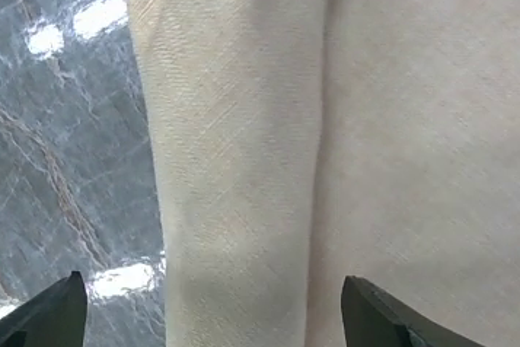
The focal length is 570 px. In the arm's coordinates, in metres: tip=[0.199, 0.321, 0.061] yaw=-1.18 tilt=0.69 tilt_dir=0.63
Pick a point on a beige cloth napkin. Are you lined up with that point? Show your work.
Beige cloth napkin: at (383, 105)
Where the gripper would land if it went straight down: (225, 271)
Error right in the image: about 0.045 m
Error up in the image: about 0.047 m
Image right, in the arm's axes = (cos(yaw), sin(yaw)) = (cos(-1.18), sin(-1.18)) = (0.381, -0.925)
Image up, in the arm's axes = (-sin(yaw), cos(yaw)) = (0.925, 0.381)
Move = error right * image right + error up * image up = 0.045 * (0.381, -0.925) + 0.047 * (0.925, 0.381) = (0.061, -0.024) m
Target = tip + move = (0.199, 0.321) + (0.061, -0.024) = (0.260, 0.297) m
Distance to move = sqrt(0.061^2 + (-0.024)^2) = 0.066 m
Lined up (within 0.02 m)? 0.066 >= 0.02, so no
